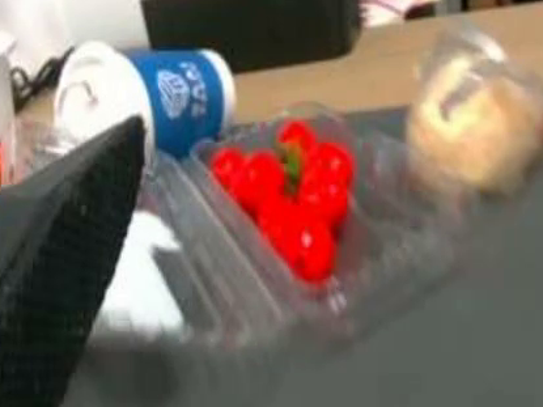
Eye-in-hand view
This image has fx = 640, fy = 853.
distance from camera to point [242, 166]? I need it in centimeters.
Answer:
Approximately 39.2 cm
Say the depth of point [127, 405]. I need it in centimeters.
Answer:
Approximately 29.9 cm
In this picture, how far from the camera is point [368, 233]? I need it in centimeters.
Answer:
Approximately 34.5 cm
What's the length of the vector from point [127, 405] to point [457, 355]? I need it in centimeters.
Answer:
Approximately 14.6 cm
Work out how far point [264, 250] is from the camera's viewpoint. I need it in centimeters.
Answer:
Approximately 31.4 cm
